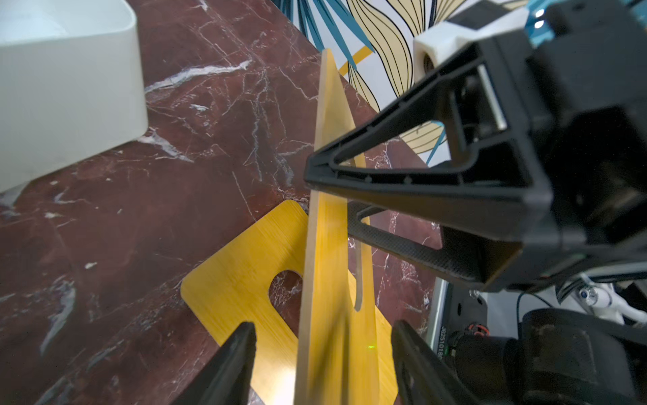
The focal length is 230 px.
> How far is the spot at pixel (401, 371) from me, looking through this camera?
7.7 cm
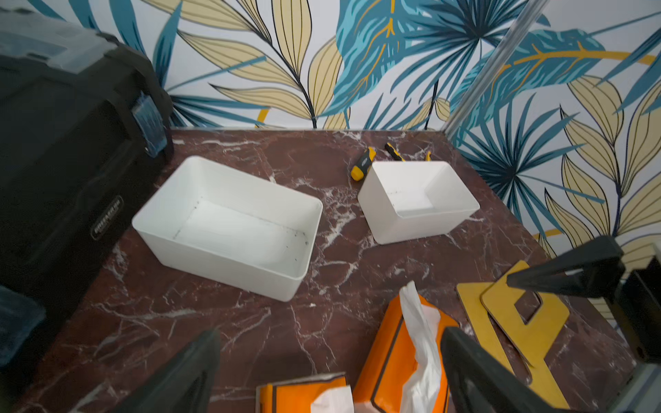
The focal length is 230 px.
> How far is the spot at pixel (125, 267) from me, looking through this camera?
32.2 cm
